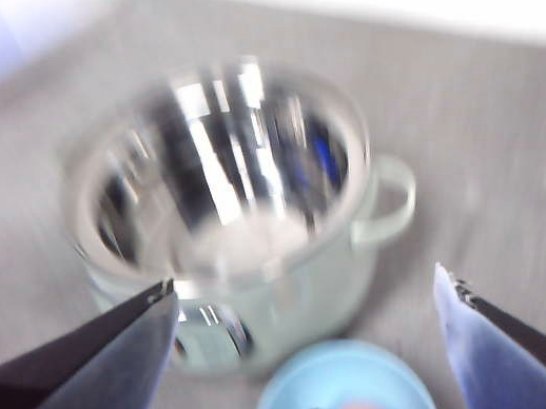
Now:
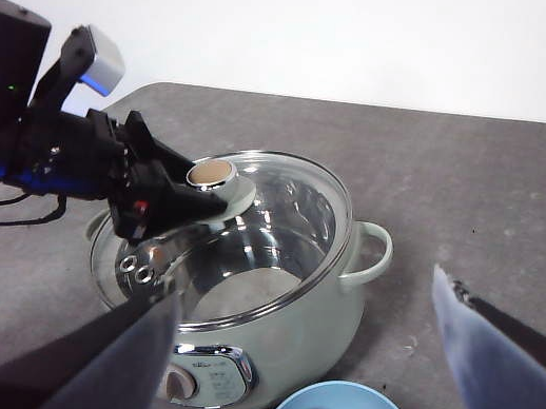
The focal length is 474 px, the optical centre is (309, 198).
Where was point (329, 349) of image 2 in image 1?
[339, 309]
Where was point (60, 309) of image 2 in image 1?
[45, 248]
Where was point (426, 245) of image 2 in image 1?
[450, 183]
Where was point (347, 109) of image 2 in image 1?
[363, 20]
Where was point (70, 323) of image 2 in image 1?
[55, 264]
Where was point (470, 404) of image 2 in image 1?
on the gripper
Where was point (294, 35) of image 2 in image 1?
out of view
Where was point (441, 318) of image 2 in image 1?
on the gripper
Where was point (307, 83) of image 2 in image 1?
out of view
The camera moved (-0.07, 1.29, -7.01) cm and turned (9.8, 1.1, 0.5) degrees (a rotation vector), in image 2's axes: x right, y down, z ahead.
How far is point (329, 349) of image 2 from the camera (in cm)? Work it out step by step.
In image 1: (339, 309)
Lens distortion: small
Corrected for the turn = (339, 309) rotated by (-9.8, -1.1, -0.5) degrees = (333, 399)
Shift in y = 399 - 349 = 50 px
Pixels from centre = 399 - 198 = 201 px
Depth = (focal length × move down - pixels from centre × move ahead) / shift = (474 × 1.29 - 201 × (-7.01)) / 50 = (611.46 - (-1409.01)) / 50 = 2020.47 / 50 = 40.4 cm
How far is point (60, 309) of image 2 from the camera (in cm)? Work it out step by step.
In image 1: (45, 248)
Lens distortion: small
Corrected for the turn = (45, 248) rotated by (-9.8, -1.1, -0.5) degrees = (24, 336)
Shift in x = 24 - 60 = -36 px
Pixels from centre = 24 - 309 = -285 px
Depth = (focal length × move right - pixels from centre × move ahead) / shift = (474 × (-0.07) - (-285) × (-7.01)) / (-36) = (-33.18 - 1997.85) / (-36) = -2031.03 / (-36) = 56.4 cm
